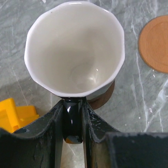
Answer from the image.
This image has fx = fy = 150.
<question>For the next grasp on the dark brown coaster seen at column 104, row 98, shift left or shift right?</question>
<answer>I'm going with right.</answer>
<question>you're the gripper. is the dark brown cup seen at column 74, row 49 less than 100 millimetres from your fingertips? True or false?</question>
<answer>True.</answer>
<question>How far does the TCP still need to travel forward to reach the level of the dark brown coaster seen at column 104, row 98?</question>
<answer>About 4.7 centimetres.</answer>
